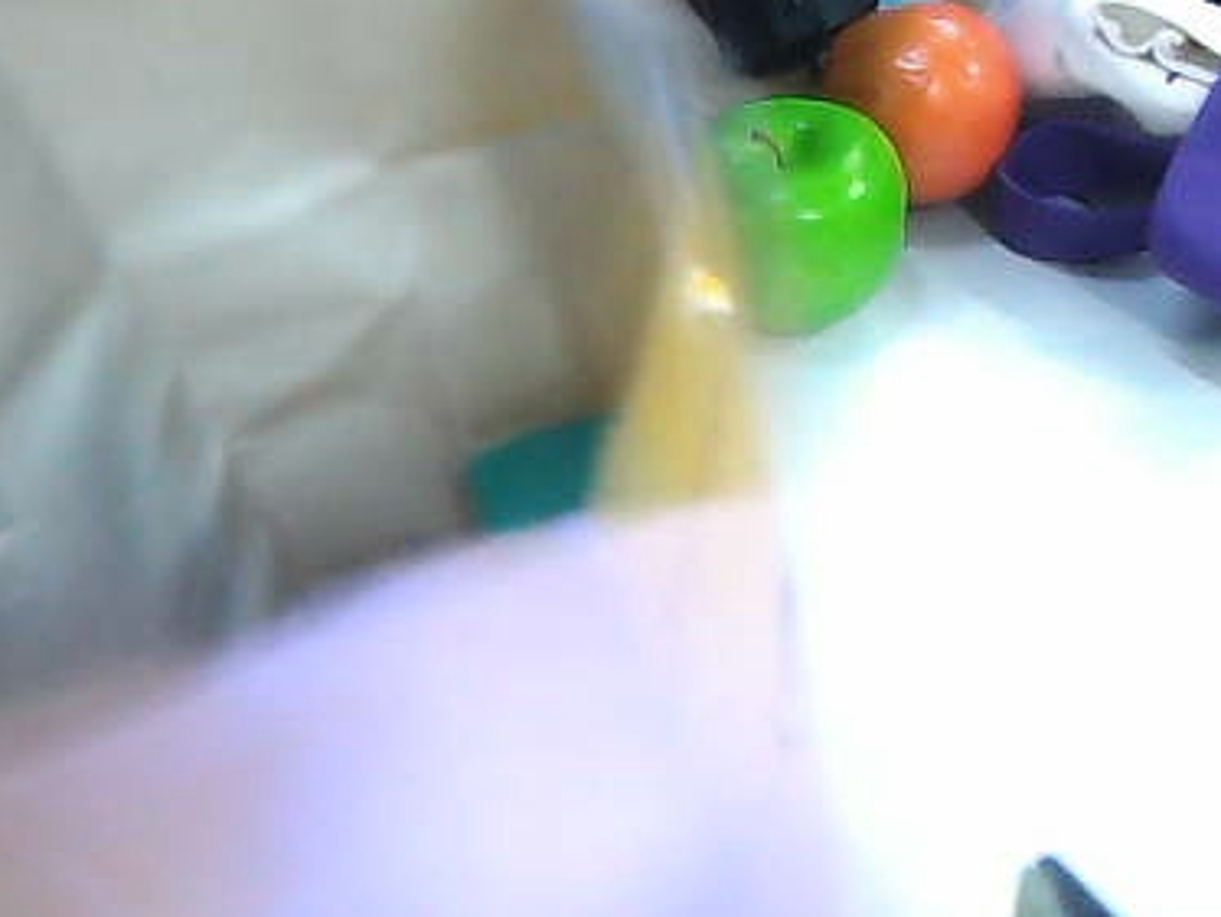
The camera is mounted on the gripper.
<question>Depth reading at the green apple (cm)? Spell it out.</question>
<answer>forty-nine centimetres</answer>
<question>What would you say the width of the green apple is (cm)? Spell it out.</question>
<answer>six centimetres</answer>
